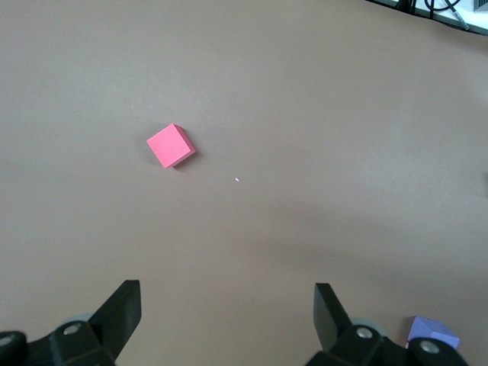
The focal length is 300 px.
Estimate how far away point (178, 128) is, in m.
0.566
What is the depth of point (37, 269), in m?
0.623
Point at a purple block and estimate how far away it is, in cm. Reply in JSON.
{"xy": [424, 327], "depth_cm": 61.9}
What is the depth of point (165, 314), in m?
0.639
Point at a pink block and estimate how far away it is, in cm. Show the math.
Pixel: (170, 144)
Edges: (161, 130), (181, 161)
Size in pixels = √((181 - 161)² + (161 - 130)²) = 37 px
Physical size ≈ 6.8 cm
Distance from the camera = focal length × physical size / size in pixels = 300 × 6.8 / 37 = 55.1 cm
